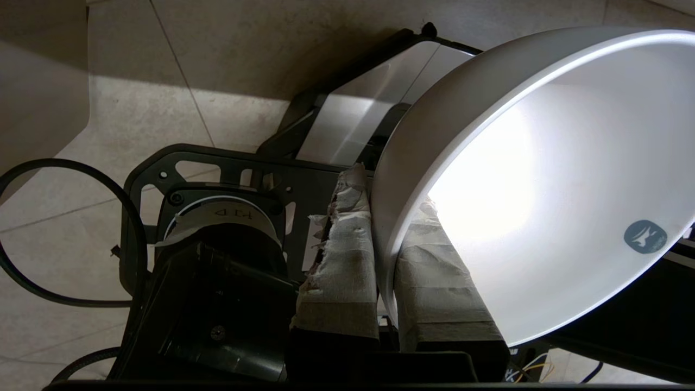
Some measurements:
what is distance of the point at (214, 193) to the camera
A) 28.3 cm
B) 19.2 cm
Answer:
A
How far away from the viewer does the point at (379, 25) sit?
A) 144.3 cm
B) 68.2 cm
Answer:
B
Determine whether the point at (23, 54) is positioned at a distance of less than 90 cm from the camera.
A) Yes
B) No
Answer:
A
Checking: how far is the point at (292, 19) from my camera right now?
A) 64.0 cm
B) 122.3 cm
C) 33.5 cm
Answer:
A
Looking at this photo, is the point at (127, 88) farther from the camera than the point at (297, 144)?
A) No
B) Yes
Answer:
B
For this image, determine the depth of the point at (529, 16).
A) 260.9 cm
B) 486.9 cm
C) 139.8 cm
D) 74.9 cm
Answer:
D
